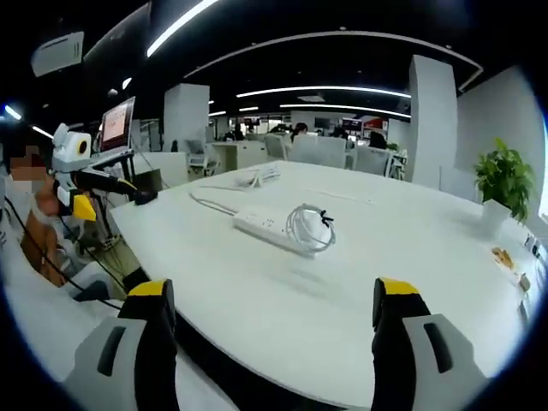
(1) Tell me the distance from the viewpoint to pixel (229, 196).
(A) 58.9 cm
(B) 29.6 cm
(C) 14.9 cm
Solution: (A)
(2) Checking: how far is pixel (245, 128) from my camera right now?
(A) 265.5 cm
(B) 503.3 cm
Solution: (B)
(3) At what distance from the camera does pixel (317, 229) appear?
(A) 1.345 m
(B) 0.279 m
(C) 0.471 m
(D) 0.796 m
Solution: (B)
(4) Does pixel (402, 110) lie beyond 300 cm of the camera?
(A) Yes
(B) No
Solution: (A)
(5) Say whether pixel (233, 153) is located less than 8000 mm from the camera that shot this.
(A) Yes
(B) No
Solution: (A)
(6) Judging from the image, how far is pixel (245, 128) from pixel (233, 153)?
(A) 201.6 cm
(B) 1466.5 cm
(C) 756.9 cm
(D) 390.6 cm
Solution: (A)
